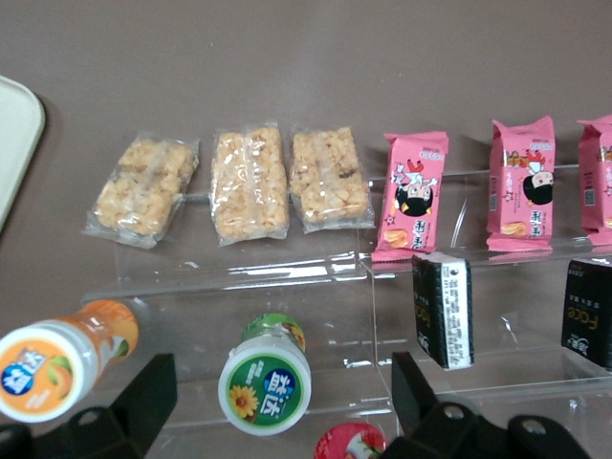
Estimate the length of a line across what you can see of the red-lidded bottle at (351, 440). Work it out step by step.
Real size ~ 4.2 cm
Endpoints: (318, 440), (385, 440)
Size in the image = 385 - 318 = 67 px
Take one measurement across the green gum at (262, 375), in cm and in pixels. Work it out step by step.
Real size ~ 5.3 cm
Endpoints: (220, 375), (311, 375)
Size in the image = 311 - 220 = 91 px
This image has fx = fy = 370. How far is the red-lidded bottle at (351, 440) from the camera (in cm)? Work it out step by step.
Distance from the camera = focal length * real size / size in the image = 370 * 4.2 / 67 = 23.2 cm
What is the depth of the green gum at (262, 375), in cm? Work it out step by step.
Distance from the camera = focal length * real size / size in the image = 370 * 5.3 / 91 = 21.5 cm
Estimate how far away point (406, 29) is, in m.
0.39
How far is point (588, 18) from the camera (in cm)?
39.8
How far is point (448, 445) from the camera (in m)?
0.08
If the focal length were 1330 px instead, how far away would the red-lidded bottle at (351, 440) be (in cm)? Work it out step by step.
Distance from the camera = focal length * real size / size in the image = 1330 * 4.2 / 67 = 83.4 cm
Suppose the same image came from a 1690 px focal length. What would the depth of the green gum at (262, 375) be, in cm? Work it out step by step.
Distance from the camera = focal length * real size / size in the image = 1690 * 5.3 / 91 = 98.4 cm
